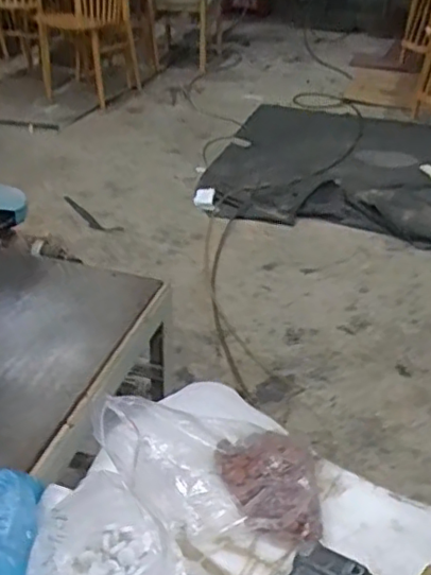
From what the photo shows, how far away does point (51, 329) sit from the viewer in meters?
1.08

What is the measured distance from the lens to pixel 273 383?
201.2 centimetres

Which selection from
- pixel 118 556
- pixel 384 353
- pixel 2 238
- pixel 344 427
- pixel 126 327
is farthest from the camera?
pixel 384 353

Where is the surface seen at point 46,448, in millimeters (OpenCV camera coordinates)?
(-228, 216, 863)

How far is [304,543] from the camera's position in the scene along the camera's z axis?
736 millimetres

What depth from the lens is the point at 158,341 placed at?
1260 mm

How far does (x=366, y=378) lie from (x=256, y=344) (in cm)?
41.2

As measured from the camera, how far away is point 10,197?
54.97 inches

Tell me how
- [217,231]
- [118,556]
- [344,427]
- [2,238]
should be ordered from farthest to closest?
1. [217,231]
2. [344,427]
3. [2,238]
4. [118,556]

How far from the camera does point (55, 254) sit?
4.366 ft

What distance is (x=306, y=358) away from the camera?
7.058 ft

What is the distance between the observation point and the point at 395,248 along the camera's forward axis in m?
2.77

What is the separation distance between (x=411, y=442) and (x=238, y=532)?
48.81 inches

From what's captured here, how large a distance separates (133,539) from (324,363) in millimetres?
1498

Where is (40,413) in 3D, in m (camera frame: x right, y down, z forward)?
(-0.243, 0.174, 0.895)

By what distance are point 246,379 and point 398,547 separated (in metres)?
1.35

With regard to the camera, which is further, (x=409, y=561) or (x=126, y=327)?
(x=126, y=327)

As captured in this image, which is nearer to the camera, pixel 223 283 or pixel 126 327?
pixel 126 327

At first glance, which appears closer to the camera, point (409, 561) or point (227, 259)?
point (409, 561)

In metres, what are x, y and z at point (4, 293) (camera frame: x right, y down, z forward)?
(-0.374, 0.010, 1.159)

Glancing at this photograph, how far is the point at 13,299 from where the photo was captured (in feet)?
3.68

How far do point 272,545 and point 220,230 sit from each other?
2.21 m

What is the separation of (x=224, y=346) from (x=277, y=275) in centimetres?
46.9
